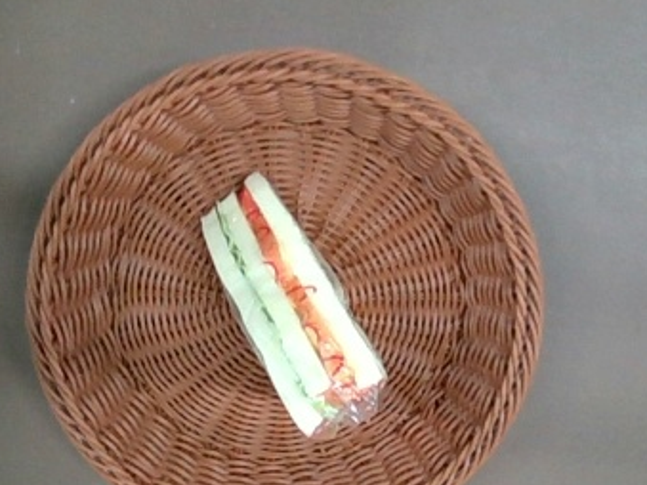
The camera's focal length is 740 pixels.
Operator: Tell me how far into the scene the surface at [642, 375] sits, measured from the camera. (Unit: inches) Leave out the unit.
Robot: 19.1
Operator: distance the surface at [646, 96] and the surface at [562, 146]
(Unit: inches) Leave out the unit.
Robot: 2.3
Operator: Tell me how far it is between the surface at [317, 379] and the surface at [518, 2]. (Unit: inches) Leave out the unit.
Robot: 10.1
Operator: camera to the surface at [504, 23] distance pls
(Unit: inches) Leave out the unit.
Robot: 17.8
Operator: What is the Euclidean distance between the surface at [504, 23] and the surface at [521, 235]? (Unit: inches) Leave out the unit.
Robot: 5.2
Operator: Depth of the surface at [518, 2] from the viewer? (Unit: inches) Leave out the unit.
Robot: 17.7
